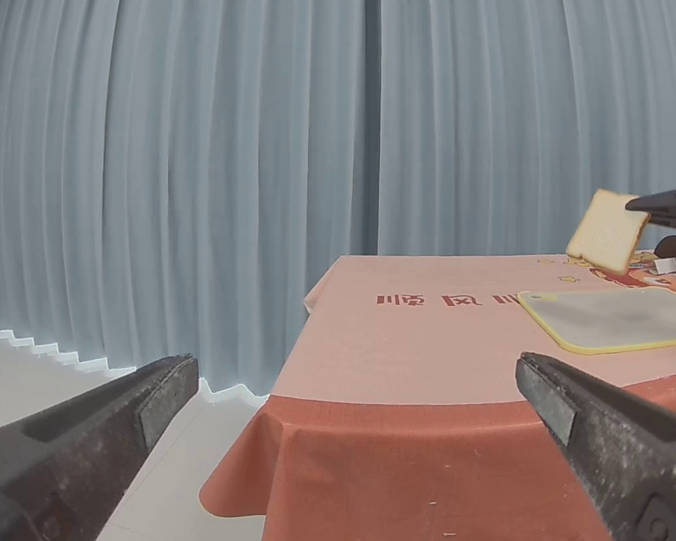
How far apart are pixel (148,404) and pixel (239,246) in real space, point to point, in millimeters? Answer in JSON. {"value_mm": 1338}
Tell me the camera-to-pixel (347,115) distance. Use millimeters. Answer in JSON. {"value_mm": 1172}
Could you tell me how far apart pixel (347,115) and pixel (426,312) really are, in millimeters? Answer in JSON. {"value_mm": 967}
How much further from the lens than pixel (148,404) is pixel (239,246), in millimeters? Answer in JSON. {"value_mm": 1285}
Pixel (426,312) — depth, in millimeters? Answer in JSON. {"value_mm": 433}
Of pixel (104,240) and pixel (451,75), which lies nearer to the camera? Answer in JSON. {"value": "pixel (451,75)"}
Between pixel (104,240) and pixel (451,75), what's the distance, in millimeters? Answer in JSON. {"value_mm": 1678}
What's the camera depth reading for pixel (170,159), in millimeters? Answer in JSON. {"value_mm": 1302}
